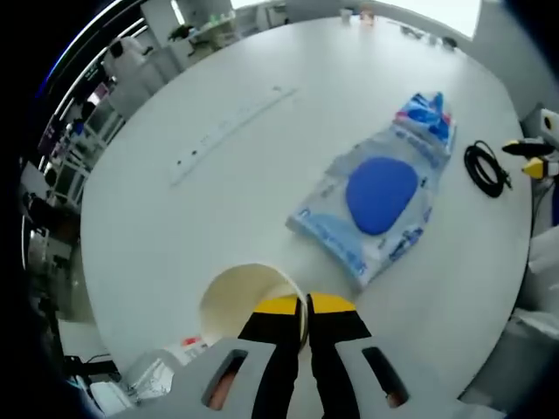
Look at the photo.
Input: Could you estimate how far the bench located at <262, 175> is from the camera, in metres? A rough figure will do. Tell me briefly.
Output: That's 0.24 m.
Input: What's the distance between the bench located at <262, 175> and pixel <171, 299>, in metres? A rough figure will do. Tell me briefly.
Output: Around 0.22 m, point to point.
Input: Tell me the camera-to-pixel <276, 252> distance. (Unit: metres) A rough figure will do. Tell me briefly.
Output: 0.20 m from the camera.
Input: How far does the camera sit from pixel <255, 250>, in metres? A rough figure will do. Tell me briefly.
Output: About 0.20 m.
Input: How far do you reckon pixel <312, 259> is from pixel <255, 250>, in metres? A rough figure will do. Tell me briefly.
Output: They're about 0.06 m apart.
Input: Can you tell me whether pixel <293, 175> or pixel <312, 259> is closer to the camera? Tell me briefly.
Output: The nearer one is pixel <312, 259>.
